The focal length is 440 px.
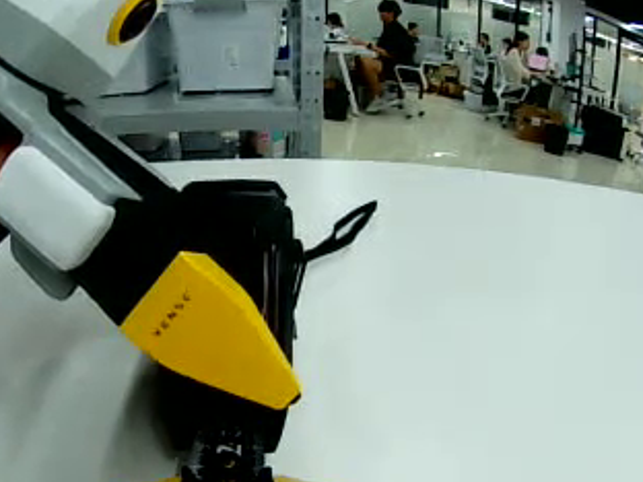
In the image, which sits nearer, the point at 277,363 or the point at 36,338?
the point at 277,363

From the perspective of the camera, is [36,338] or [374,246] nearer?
[36,338]

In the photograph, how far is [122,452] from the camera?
0.144 metres

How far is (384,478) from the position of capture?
149 millimetres

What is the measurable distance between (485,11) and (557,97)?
210.7 cm

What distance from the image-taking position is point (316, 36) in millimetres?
835

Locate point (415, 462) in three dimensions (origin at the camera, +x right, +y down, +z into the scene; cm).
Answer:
(4.1, 8.7, 15.7)

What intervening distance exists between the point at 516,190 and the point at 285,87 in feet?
2.766

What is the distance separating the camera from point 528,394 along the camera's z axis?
0.633ft

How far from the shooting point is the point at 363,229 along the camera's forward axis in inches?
13.26

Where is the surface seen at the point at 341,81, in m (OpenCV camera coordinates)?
(0.239, -1.568, 4.116)

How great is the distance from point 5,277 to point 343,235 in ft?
0.797

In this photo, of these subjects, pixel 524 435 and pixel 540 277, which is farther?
pixel 540 277

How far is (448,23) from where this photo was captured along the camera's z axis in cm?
558.7

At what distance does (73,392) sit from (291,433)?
10.2cm

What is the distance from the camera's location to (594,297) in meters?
0.277

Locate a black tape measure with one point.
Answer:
(229, 262)

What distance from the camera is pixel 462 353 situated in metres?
0.218
